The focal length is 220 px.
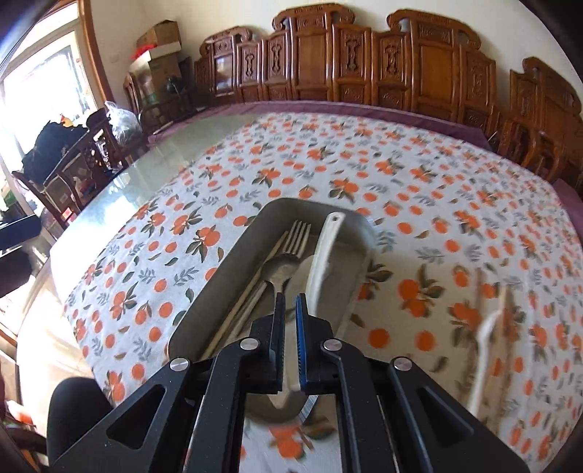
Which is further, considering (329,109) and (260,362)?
(329,109)

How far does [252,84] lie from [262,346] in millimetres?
1635

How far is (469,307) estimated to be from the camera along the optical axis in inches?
7.13

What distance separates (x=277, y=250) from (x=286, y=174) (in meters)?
0.17

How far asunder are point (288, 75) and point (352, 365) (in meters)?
1.50

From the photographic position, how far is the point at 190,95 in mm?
1427

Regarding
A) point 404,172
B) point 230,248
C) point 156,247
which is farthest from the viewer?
point 404,172

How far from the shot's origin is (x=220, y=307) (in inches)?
8.12

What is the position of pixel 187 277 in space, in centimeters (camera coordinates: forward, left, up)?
(26.3, 13.1, -4.0)

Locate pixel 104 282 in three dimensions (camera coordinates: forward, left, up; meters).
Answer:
(0.275, 0.310, -0.062)

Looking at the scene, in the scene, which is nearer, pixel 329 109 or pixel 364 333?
pixel 364 333

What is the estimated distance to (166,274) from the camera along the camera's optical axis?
0.27 metres

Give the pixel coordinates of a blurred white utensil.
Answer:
(486,360)

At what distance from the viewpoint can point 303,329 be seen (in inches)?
3.54

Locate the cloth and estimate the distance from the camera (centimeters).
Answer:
(182, 225), 33.2 centimeters

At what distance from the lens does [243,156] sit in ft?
1.50

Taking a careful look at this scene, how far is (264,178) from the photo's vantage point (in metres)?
0.38

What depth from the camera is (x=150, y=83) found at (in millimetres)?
1161

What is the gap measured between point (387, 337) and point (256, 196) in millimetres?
275
